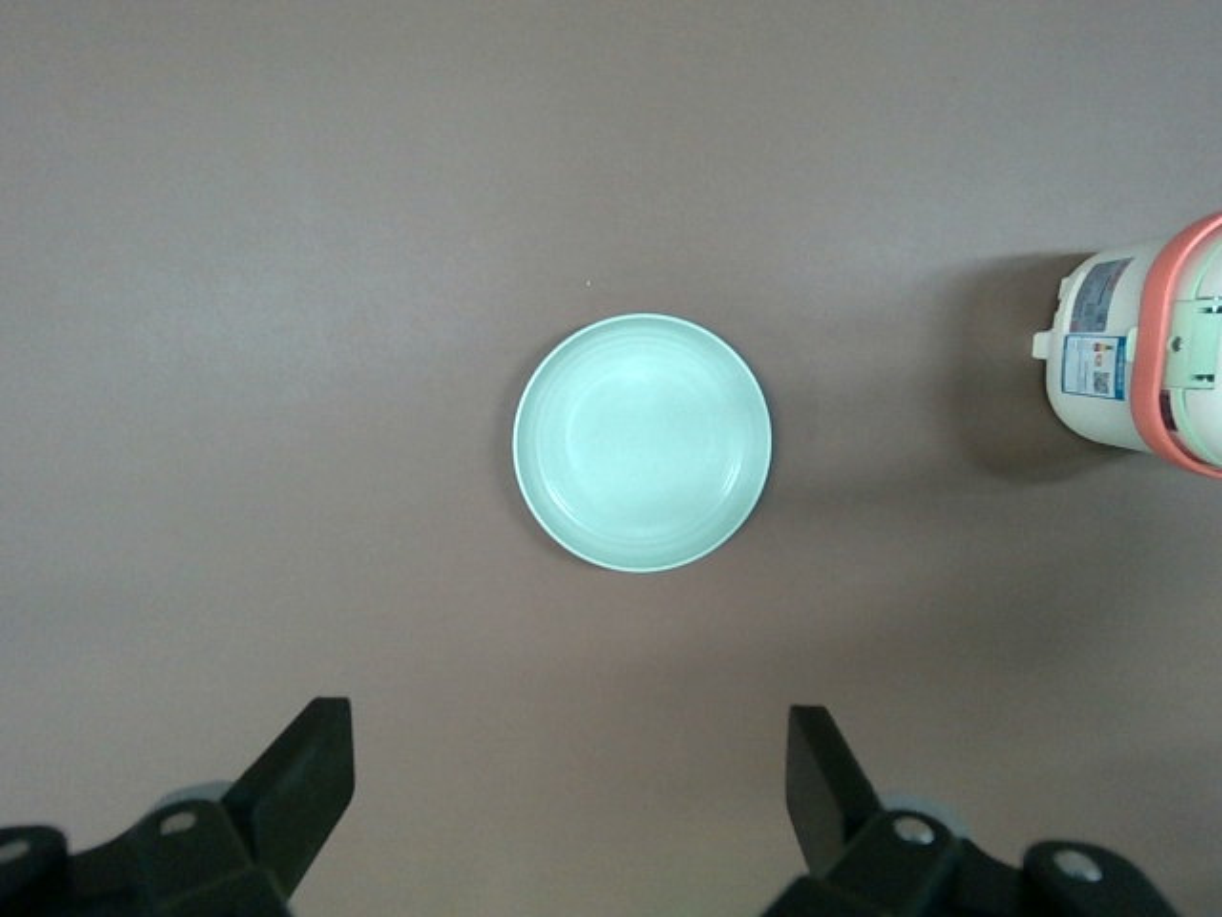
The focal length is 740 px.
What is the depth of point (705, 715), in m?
0.60
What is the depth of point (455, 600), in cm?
57.8
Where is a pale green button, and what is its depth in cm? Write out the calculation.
Pixel: (642, 430)
Opposite edges: (514, 442), (770, 442)
Size in the image = 770 - 514 = 256 px
True size: about 18.8 cm
Distance from the camera = focal length * true size / size in the image = 740 * 18.8 / 256 = 54.3 cm
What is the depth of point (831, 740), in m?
0.12
